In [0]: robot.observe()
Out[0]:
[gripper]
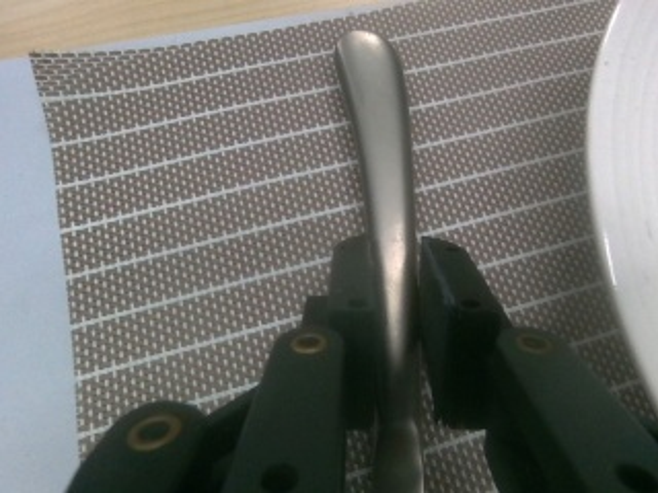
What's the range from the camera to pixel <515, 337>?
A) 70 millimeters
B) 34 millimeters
A
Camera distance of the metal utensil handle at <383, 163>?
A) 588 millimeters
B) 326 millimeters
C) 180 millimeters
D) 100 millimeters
D
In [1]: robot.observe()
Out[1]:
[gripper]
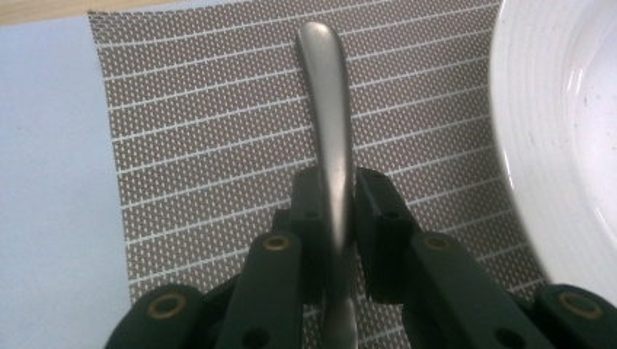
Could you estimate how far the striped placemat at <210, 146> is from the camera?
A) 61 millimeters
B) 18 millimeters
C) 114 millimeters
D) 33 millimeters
C
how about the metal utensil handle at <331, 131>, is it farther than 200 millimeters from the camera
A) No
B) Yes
A
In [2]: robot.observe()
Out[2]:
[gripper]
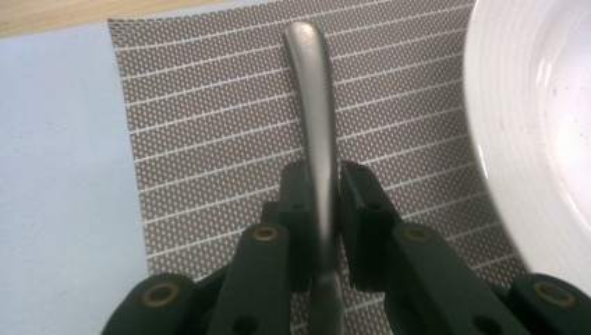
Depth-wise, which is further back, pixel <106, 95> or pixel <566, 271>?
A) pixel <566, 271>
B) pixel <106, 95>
B
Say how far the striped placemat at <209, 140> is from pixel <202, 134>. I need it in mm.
4 millimeters
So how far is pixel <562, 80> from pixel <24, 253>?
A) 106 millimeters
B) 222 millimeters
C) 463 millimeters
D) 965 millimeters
B
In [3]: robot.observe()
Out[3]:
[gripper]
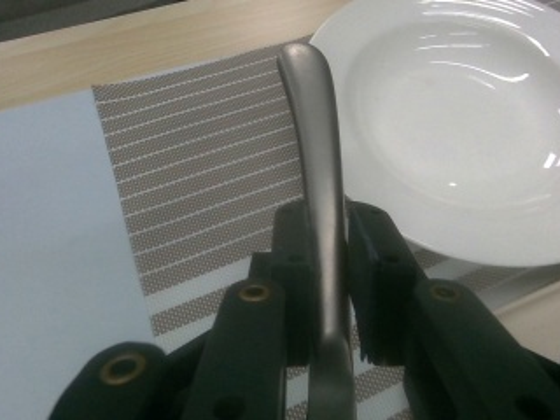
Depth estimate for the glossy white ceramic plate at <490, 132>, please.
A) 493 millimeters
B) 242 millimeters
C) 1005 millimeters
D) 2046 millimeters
B
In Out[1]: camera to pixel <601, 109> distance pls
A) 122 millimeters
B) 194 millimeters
A
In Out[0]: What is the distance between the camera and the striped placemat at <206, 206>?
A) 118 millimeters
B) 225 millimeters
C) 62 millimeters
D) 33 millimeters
A
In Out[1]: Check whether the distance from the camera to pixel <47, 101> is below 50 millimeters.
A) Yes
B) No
B
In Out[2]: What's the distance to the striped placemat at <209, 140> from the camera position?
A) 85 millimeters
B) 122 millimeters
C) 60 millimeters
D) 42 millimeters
B
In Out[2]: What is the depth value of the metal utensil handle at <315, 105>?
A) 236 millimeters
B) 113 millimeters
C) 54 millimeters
B
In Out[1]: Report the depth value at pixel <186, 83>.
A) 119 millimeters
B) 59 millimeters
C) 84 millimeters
A
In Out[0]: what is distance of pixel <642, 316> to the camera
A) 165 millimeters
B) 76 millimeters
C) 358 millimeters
B
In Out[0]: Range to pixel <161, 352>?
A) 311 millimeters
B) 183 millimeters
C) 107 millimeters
C
